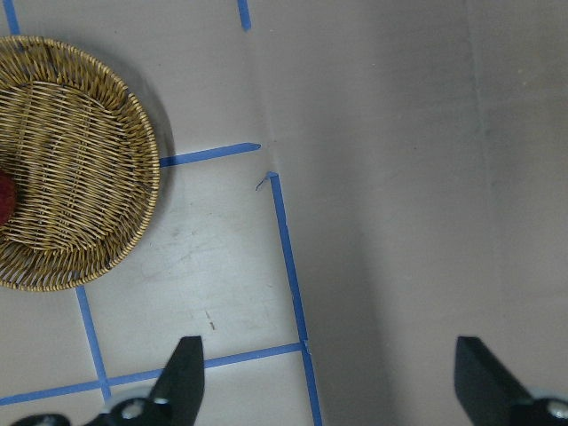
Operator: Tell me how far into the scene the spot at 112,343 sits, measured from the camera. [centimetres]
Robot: 47.4 centimetres
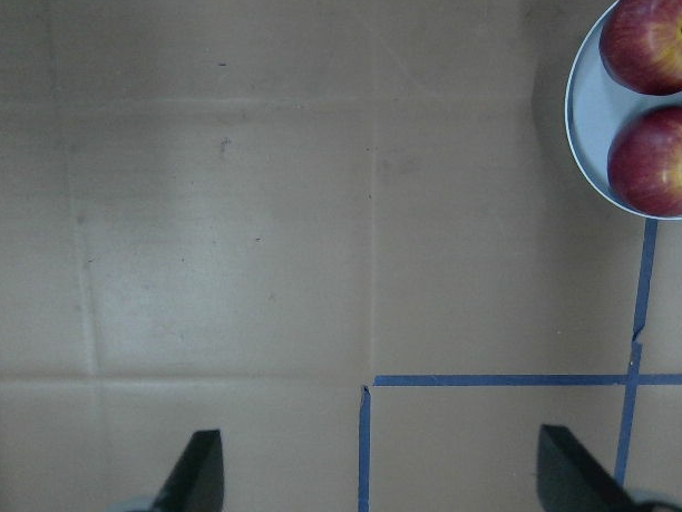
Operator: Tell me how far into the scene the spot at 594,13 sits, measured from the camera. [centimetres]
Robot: 39.6 centimetres
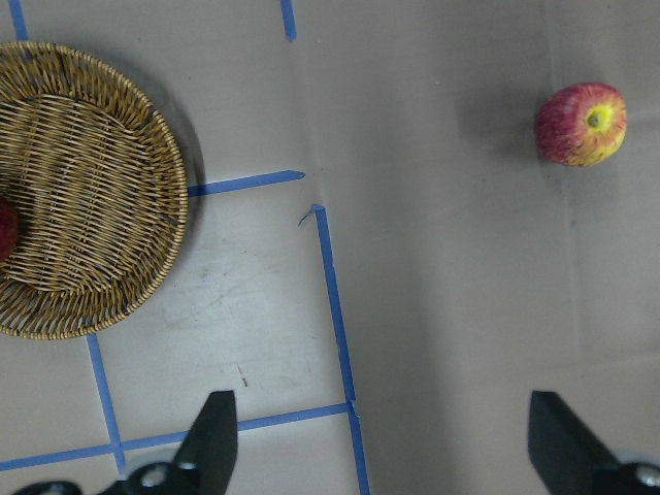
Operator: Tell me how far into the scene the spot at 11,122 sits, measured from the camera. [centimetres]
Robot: 42.1 centimetres
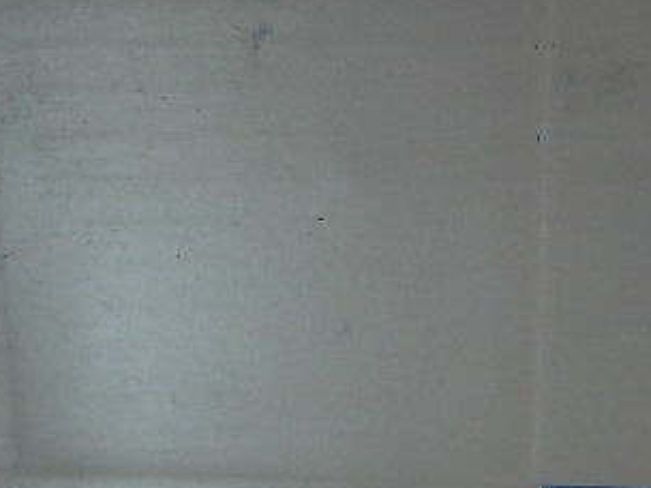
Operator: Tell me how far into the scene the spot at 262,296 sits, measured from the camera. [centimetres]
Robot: 44.8 centimetres
